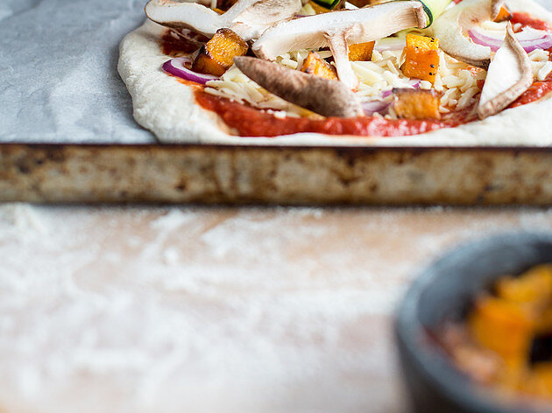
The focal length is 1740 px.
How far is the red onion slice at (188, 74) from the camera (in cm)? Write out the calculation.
Endpoints: (164, 62), (215, 79)
True span ≈ 2.3 cm
Span in pixels = √((215 - 164)² + (79 - 62)²) = 54 px
Distance from the camera = focal length × true span / span in pixels = 1740 × 2.3 / 54 = 74.1 cm
